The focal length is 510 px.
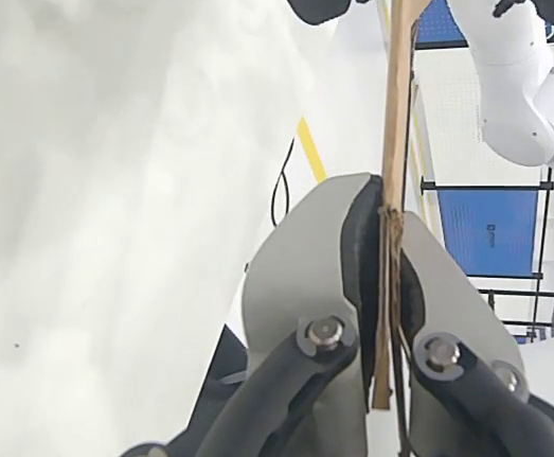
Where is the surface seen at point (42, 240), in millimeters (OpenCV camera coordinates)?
(-112, 6, 273)

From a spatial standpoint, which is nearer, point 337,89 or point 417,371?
point 417,371

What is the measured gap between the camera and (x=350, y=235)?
4.33 inches

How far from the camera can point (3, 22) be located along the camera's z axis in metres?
0.247

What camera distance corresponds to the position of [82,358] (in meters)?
0.299

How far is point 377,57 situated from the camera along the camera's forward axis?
320.7 cm

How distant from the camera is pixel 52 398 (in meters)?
0.281

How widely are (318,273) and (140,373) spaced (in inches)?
10.68

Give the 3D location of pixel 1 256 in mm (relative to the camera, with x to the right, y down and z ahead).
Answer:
(-121, 12, 253)

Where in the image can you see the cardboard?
(401,73)

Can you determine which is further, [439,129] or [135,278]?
[439,129]

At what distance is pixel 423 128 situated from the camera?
415.2 centimetres

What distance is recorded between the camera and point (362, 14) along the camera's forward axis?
2890mm

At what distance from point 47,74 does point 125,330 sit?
15.0 cm

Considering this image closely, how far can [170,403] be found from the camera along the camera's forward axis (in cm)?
37.4

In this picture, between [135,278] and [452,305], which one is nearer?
[452,305]

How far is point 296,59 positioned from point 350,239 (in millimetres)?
491

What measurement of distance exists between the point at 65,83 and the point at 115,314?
0.132 meters
